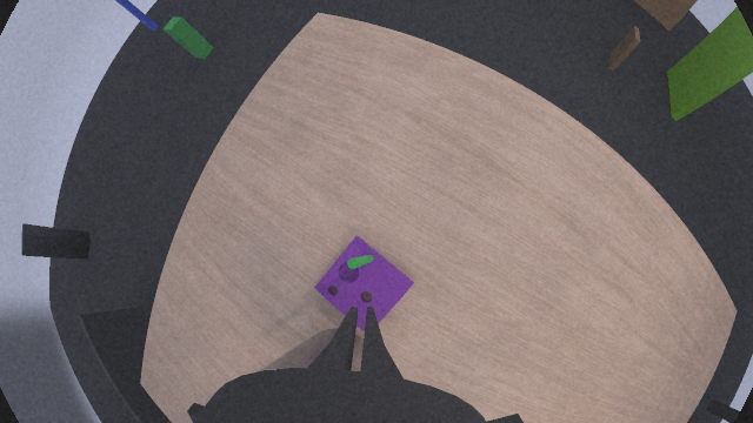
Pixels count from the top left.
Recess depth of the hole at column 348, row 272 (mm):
8
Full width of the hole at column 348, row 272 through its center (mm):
21
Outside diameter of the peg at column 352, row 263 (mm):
7
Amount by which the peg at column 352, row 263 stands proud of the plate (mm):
70
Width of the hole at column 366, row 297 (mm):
12
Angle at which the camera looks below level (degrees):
79
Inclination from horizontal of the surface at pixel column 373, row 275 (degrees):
0
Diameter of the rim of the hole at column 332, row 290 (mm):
11
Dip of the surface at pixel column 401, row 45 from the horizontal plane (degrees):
0
